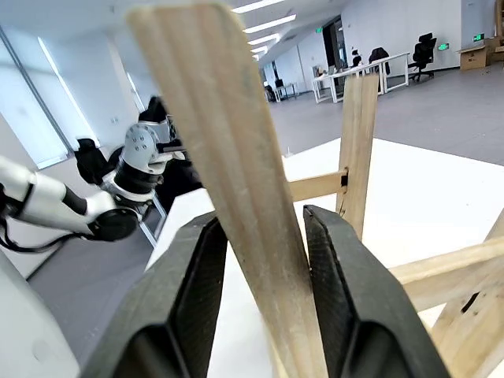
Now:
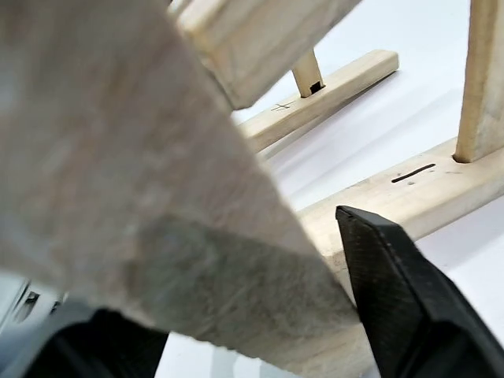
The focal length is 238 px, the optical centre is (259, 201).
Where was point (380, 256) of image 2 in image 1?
on the gripper
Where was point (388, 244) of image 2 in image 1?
on the gripper
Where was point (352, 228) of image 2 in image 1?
on the gripper
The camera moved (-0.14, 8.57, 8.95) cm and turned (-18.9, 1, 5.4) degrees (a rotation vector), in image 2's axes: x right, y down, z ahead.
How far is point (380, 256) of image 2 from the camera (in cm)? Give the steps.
Same point in image 1: it moves with the camera, so can't triangulate
Depth ≈ 6.3 cm
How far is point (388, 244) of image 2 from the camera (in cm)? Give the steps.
Same point in image 1: it moves with the camera, so can't triangulate
Depth ≈ 6.1 cm
